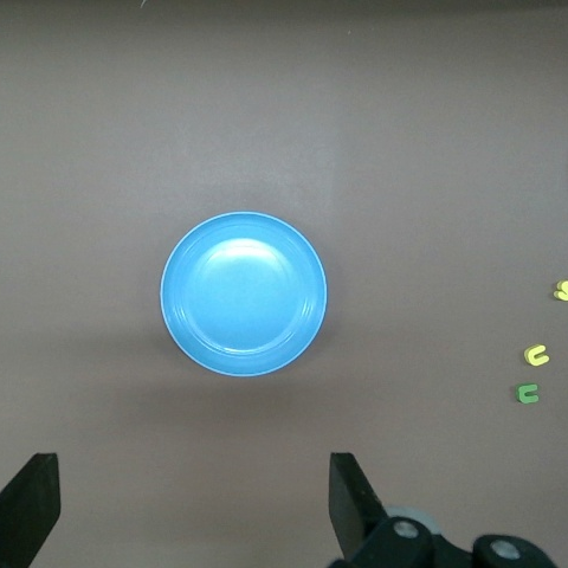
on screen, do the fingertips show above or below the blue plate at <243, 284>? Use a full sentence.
In the picture, the fingertips are below the blue plate at <243, 284>.
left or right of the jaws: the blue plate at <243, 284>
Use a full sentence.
With respect to the fingers, the blue plate at <243, 284> is located on the right.
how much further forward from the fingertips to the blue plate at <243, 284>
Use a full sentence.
Projected onto the approach axis, the distance from the fingertips to the blue plate at <243, 284> comes to 40.4 cm.
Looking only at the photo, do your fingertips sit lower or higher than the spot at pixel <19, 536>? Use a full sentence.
The fingertips are higher in the photo.
